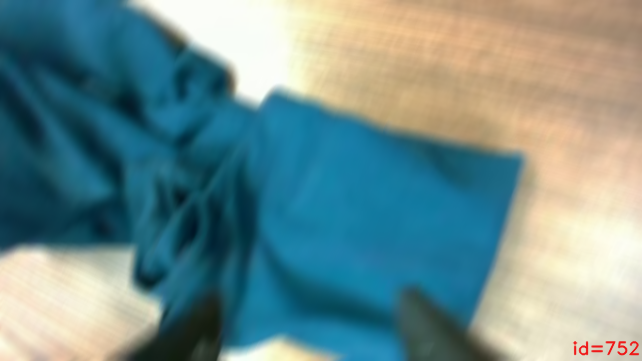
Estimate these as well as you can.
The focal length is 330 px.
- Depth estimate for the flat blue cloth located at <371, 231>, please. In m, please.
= 0.230
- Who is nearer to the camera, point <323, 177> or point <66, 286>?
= point <323, 177>
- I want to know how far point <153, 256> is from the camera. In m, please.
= 0.249
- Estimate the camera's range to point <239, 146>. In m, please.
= 0.252
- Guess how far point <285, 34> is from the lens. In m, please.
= 0.250
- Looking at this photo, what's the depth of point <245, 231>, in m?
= 0.250
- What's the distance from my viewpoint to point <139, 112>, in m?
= 0.273
